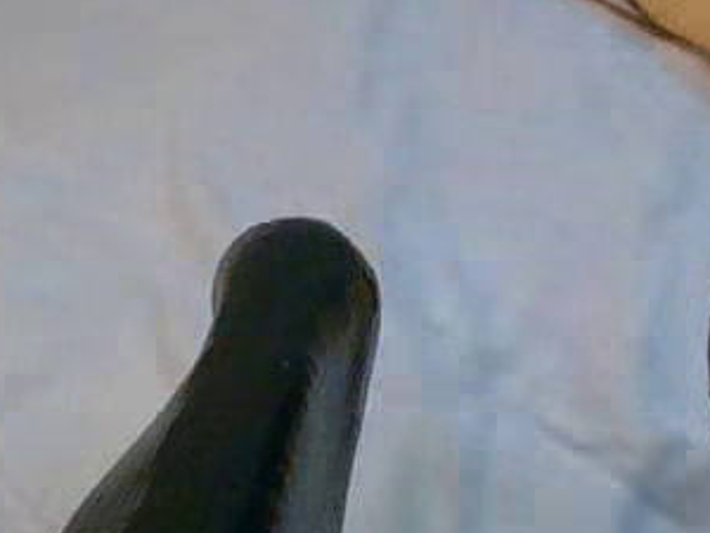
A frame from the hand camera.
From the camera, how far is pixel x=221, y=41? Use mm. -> It's roughly 591mm from the lens.
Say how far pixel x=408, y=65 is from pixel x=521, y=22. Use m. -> They're about 0.083m apart.
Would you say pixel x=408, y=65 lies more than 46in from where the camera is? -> no
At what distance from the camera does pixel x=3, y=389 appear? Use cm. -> It's 36.6cm away.
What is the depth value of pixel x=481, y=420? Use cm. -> Looks like 33.6cm.
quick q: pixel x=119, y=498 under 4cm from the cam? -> no
